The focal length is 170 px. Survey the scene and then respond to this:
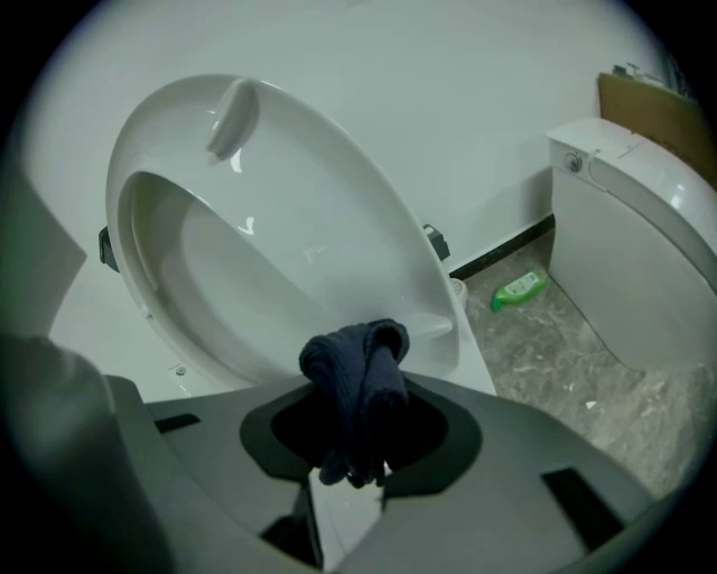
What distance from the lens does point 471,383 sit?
0.621 ft

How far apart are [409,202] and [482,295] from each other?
0.473 m

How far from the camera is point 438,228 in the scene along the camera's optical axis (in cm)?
49.1

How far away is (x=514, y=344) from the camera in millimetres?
439

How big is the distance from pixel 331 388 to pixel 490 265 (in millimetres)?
807

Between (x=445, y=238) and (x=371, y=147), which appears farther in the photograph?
(x=445, y=238)

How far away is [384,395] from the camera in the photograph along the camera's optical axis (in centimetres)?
7.2

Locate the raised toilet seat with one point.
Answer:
(369, 252)

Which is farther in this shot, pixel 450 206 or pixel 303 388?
pixel 450 206

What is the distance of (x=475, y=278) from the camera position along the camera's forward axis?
0.650 metres

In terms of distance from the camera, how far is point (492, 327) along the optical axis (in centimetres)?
51.4

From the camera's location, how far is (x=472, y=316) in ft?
1.905

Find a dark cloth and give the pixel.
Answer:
[362,381]

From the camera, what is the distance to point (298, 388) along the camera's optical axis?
0.077 meters

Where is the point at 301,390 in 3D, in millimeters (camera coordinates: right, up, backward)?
(-31, -52, -76)

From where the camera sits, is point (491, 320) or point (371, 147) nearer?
point (371, 147)

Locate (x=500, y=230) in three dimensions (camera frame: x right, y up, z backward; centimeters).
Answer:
(51.7, 21.5, -51.3)

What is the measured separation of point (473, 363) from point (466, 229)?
1.546ft

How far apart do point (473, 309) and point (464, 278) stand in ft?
0.474
